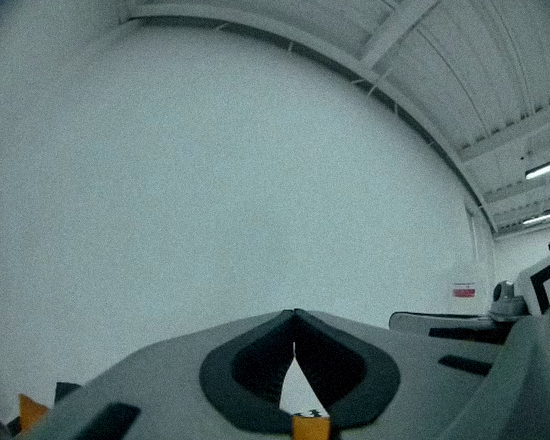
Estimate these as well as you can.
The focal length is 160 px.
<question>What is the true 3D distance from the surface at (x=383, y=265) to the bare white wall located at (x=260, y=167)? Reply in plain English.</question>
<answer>It comes to 0.668 m.</answer>
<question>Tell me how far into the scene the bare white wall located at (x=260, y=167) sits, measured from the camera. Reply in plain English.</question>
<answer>Its depth is about 0.572 m.</answer>
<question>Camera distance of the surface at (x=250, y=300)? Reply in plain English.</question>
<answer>0.441 m, roughly.</answer>
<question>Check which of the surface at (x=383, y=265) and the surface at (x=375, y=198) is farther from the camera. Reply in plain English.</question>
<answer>It's the surface at (x=375, y=198).</answer>
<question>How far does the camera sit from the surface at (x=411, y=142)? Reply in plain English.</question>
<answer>Its depth is about 1.119 m.</answer>
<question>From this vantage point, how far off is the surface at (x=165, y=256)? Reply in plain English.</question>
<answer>Approximately 0.405 m.</answer>
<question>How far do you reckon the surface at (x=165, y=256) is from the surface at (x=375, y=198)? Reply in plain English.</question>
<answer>Straight line: 0.889 m.</answer>
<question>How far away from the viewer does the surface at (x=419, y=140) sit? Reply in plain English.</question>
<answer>The depth is 1.228 m.</answer>
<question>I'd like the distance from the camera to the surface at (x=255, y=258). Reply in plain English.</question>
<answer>The depth is 0.481 m.</answer>
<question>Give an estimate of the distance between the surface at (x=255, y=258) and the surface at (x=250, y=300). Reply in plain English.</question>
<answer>~0.126 m</answer>
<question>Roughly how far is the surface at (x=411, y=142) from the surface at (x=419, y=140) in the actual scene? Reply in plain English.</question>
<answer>Around 0.288 m.</answer>
